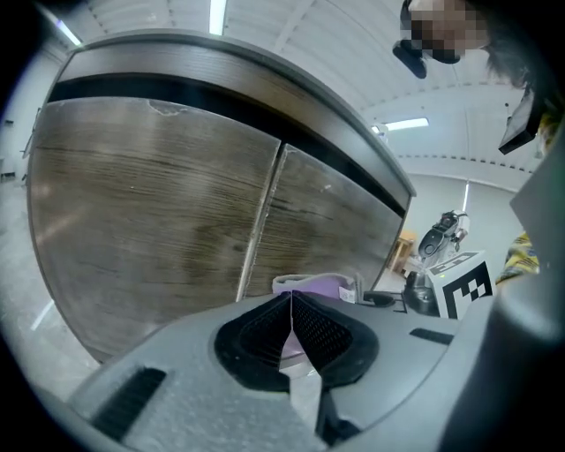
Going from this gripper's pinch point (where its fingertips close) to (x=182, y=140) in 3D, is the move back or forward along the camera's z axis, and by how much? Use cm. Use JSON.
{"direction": "back", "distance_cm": 2.0}

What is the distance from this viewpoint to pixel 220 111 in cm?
9.8

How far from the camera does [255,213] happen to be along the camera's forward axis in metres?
0.141

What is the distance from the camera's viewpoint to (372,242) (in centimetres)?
25.8

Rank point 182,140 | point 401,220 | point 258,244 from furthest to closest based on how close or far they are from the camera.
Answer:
point 401,220 → point 258,244 → point 182,140

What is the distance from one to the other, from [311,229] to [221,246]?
0.114m

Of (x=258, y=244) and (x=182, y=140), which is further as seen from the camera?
(x=258, y=244)

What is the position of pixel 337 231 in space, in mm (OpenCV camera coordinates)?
(79, 9, 200)

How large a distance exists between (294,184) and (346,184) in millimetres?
85

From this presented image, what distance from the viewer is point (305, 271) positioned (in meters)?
0.198

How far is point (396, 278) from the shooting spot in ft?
6.408

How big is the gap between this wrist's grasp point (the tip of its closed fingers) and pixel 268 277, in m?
0.073

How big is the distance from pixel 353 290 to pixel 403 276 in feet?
10.350

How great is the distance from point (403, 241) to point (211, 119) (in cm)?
311.1

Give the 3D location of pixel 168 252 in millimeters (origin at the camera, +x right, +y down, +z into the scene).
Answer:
(-123, 28, 111)

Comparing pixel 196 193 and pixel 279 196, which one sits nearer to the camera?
pixel 196 193

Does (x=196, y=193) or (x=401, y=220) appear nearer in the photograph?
(x=196, y=193)

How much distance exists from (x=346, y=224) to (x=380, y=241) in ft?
0.482

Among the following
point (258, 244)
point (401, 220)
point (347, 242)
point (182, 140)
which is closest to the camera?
point (182, 140)

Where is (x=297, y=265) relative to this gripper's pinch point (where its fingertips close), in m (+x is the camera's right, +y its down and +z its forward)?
(0.008, 0.003, 0.077)

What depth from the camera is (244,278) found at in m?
0.159

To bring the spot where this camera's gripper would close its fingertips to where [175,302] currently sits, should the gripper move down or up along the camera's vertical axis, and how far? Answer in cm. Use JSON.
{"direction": "down", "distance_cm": 4.3}

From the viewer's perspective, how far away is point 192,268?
12.7 centimetres

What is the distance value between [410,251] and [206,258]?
140.98 inches

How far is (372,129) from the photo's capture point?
157 mm

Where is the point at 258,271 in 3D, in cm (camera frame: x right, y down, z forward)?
(-3.7, 5.8, 16.4)

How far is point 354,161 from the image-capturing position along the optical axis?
0.560 feet
